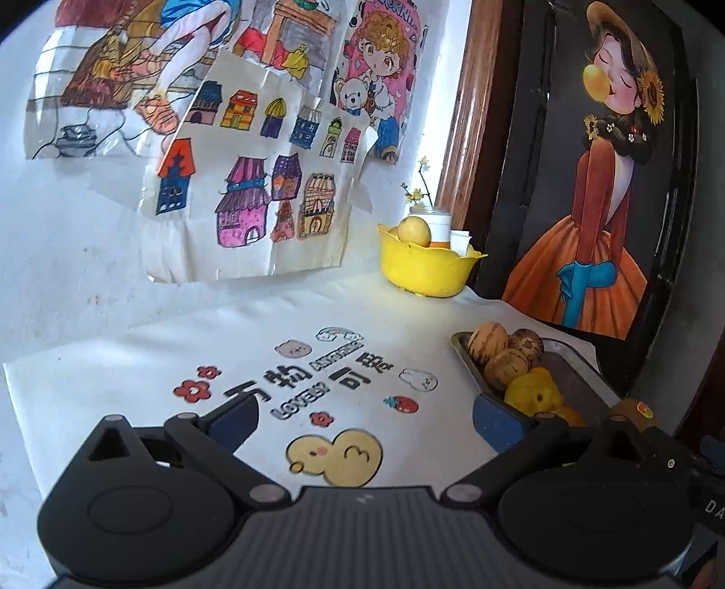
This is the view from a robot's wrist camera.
What's the distance from my viewpoint to the point at column 360, row 148 in inches?
Answer:
20.4
what depth is the tray near column 571, row 358 at
Measure in inches.
Answer:
16.6
Depth reading at the white jar near column 437, row 220 in inches?
Answer:
22.5
